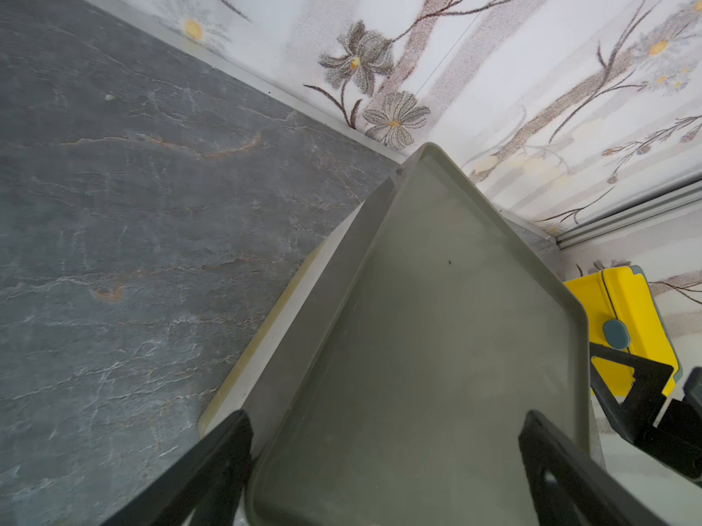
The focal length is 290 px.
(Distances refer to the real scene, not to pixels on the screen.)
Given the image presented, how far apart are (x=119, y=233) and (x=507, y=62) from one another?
0.491 meters

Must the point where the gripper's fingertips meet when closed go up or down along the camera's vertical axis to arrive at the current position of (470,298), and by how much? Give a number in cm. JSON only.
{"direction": "up", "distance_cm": 2.9}

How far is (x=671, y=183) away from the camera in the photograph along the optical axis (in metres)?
0.561

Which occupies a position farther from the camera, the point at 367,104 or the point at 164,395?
the point at 367,104

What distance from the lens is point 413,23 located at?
351mm

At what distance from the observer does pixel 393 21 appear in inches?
13.84

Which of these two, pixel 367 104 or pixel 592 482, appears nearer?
pixel 592 482

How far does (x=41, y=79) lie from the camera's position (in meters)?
0.286

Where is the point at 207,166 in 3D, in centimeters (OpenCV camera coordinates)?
(-15.1, -9.7, 33.4)

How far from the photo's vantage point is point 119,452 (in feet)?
0.791

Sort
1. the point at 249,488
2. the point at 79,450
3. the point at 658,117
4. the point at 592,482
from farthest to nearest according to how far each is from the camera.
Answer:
the point at 658,117 → the point at 79,450 → the point at 249,488 → the point at 592,482

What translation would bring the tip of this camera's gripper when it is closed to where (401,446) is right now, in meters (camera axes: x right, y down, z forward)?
(0.012, 0.028, 0.037)

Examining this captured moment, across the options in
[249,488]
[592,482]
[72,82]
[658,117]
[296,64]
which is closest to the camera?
[592,482]

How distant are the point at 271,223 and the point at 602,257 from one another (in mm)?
801

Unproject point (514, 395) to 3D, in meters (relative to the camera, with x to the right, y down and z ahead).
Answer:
(0.100, 0.076, 0.170)

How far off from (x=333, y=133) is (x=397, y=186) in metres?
0.315

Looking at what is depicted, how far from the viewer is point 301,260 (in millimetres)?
355

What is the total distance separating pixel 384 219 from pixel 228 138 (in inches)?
11.32

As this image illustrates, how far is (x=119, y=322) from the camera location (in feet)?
0.861

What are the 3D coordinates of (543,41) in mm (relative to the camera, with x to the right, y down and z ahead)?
(253, -273, 356)

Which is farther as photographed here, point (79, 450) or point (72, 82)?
point (72, 82)

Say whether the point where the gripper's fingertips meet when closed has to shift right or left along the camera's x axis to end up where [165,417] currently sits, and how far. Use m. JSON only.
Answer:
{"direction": "left", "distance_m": 0.160}

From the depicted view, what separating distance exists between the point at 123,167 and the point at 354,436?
12.23 inches

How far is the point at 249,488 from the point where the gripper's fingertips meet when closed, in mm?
45

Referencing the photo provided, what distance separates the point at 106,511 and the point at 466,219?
0.316 m

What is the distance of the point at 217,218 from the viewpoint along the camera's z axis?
1.059ft

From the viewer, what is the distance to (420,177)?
0.174 m
